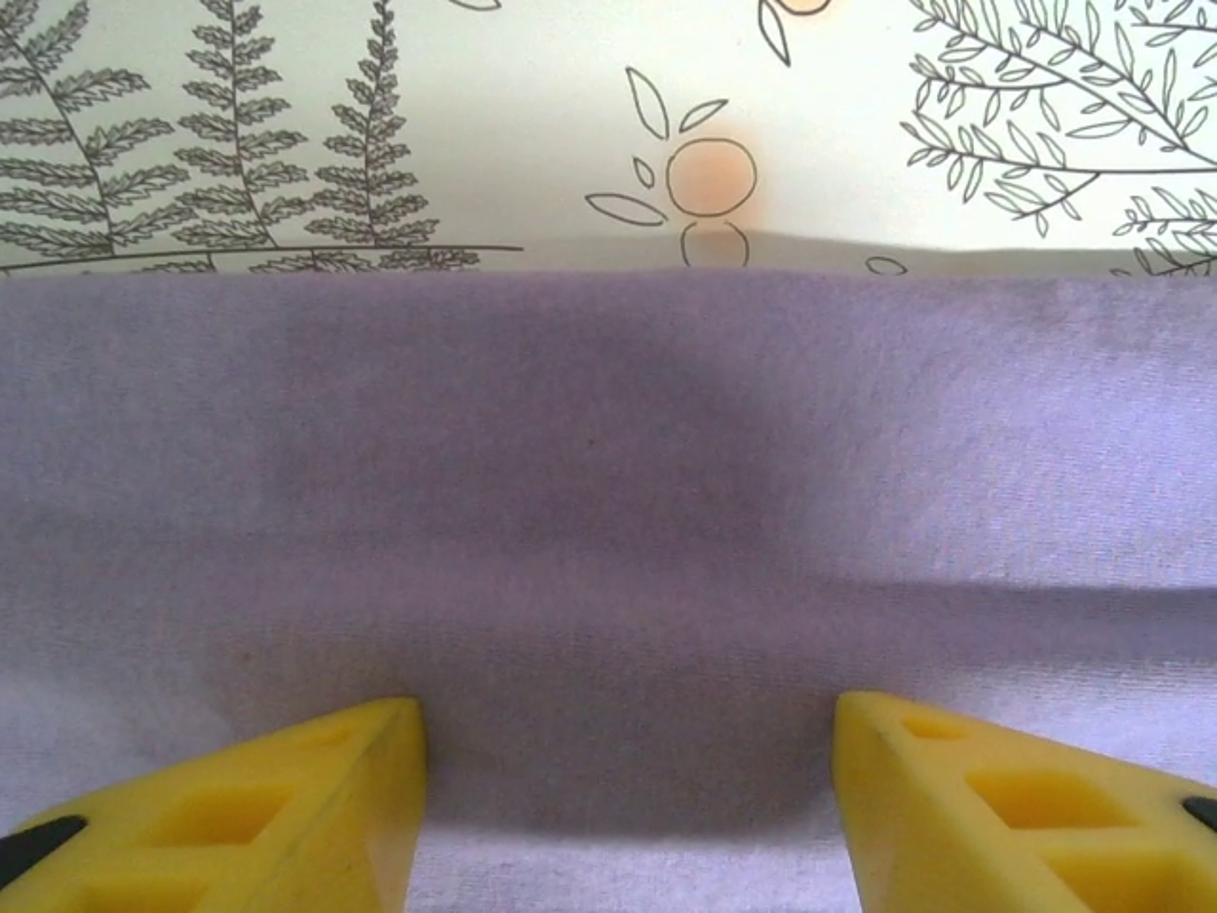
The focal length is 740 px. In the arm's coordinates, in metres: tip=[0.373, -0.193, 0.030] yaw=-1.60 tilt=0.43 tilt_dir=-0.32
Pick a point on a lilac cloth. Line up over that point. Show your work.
Lilac cloth: pixel (622, 518)
Going straight down, the gripper lands at: (626, 720)
Offset right in the picture ≈ 0.000 m
Offset up in the picture ≈ 0.026 m
Picture right, in the arm's axes = (cos(yaw), sin(yaw)) = (cos(-1.60), sin(-1.60)) = (-0.029, -1.000)
Picture up, in the arm's axes = (-sin(yaw), cos(yaw)) = (1.000, -0.029)
Move = offset right * picture right + offset up * picture up = 0.000 * (-0.029, -1.000) + 0.026 * (1.000, -0.029) = (0.026, -0.001) m
Goal = tip + move = (0.373, -0.193) + (0.026, -0.001) = (0.399, -0.194) m
Distance to move = sqrt(0.026^2 + (-0.001)^2) = 0.026 m
Lined up to begin with (within 0.02 m)? 0.026 >= 0.02, so no
